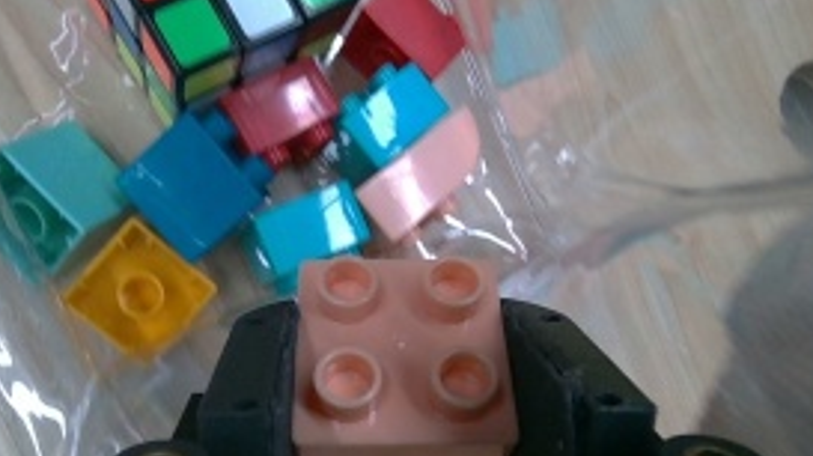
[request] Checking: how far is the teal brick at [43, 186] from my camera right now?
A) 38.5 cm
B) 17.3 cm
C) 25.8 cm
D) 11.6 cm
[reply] B)
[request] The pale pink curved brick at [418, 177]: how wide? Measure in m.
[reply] 0.019 m
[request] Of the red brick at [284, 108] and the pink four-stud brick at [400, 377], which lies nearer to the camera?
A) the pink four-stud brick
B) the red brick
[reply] A)
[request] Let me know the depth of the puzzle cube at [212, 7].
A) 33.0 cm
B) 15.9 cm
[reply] B)
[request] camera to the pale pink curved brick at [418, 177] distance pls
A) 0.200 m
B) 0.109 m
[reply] A)
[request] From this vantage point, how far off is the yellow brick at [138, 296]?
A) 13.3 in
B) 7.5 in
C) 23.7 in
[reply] B)
